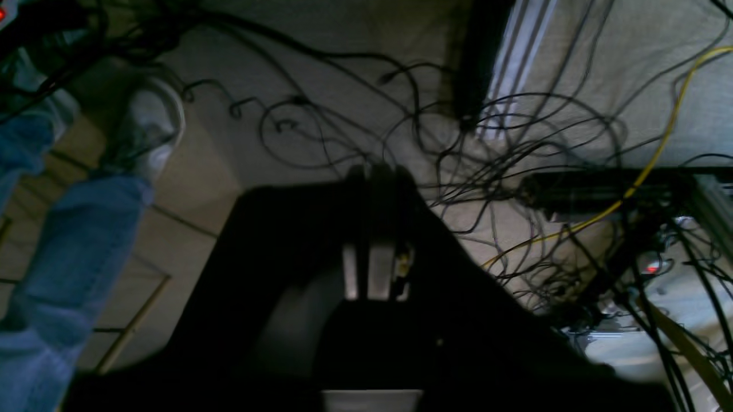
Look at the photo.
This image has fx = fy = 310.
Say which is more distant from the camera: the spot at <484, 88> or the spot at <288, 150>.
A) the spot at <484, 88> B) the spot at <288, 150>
B) the spot at <288, 150>
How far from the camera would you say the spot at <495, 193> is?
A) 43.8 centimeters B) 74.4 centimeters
B) 74.4 centimeters
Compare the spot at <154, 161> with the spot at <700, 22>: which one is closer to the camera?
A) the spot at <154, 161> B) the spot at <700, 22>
B) the spot at <700, 22>
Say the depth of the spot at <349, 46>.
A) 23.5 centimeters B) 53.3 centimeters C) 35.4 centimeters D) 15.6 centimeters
B) 53.3 centimeters
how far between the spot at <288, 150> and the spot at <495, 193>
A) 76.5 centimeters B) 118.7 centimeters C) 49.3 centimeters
C) 49.3 centimeters
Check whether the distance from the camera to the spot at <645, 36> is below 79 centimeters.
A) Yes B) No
A) Yes
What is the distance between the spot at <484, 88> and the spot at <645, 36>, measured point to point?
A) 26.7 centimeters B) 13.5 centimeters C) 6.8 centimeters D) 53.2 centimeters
A) 26.7 centimeters
